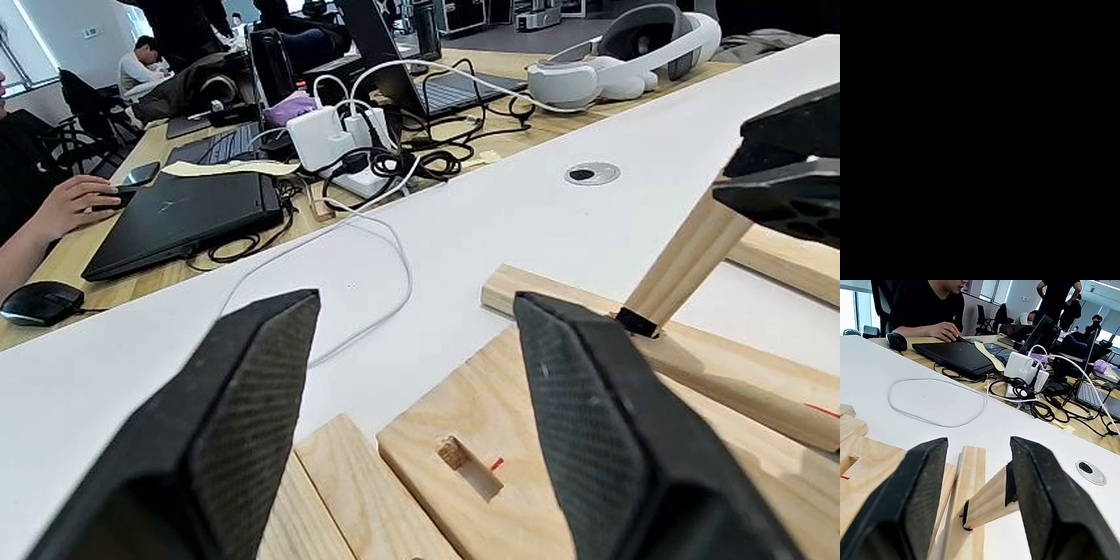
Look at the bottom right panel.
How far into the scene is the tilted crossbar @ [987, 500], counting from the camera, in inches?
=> roughly 5.2 in
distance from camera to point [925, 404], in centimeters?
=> roughly 36.2 cm
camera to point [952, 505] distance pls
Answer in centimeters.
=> roughly 18.4 cm
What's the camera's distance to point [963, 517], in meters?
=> roughly 0.170 m
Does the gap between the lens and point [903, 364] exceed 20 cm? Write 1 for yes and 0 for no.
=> 1
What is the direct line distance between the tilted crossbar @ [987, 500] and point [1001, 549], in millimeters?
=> roughly 89 mm
